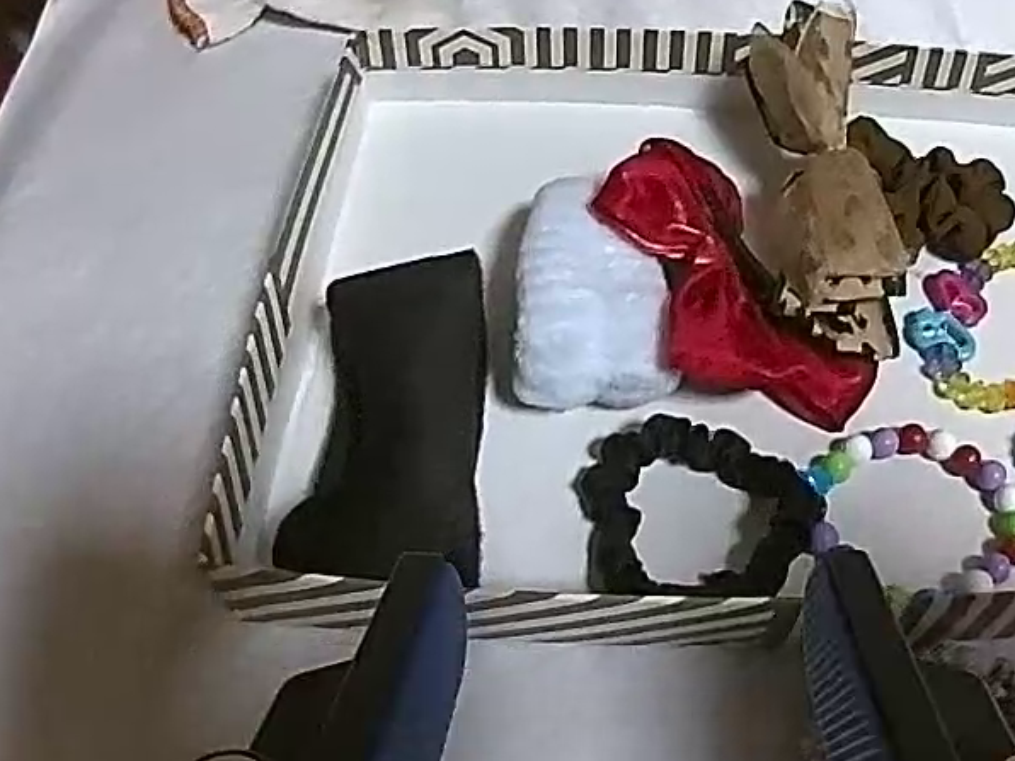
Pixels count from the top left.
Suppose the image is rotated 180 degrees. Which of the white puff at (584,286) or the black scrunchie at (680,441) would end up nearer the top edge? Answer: the black scrunchie
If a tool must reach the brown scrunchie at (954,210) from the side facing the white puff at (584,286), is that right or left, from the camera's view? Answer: left
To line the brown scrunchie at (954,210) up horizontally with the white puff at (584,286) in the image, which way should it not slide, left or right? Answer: right
